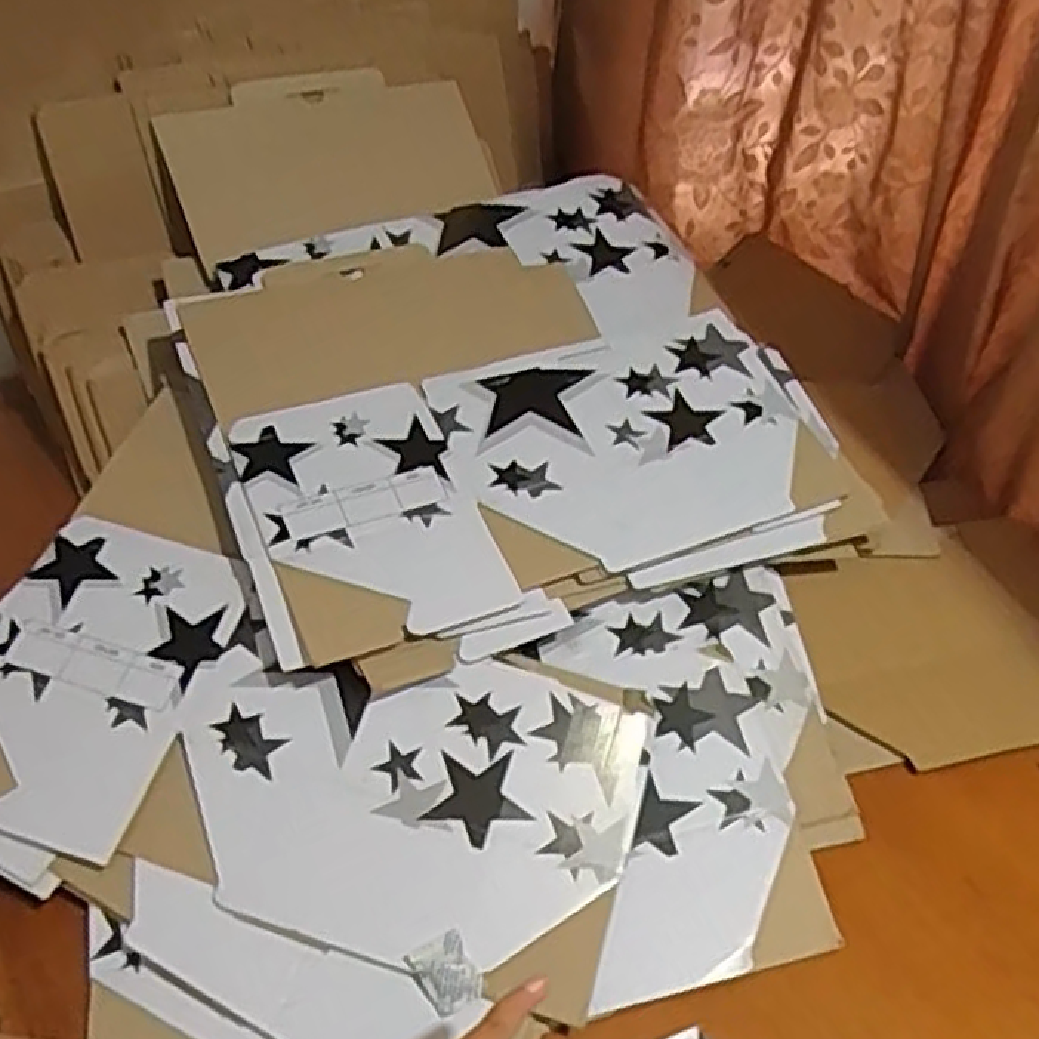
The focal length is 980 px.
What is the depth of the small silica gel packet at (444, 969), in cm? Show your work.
Endpoints: (428, 944), (463, 1010)
True span ≈ 4.0 cm
Span in the image = √((463 - 428)² + (1010 - 944)²) = 75 px
Distance = focal length · true span / span in the image = 980 · 4.0 / 75 = 52.3 cm
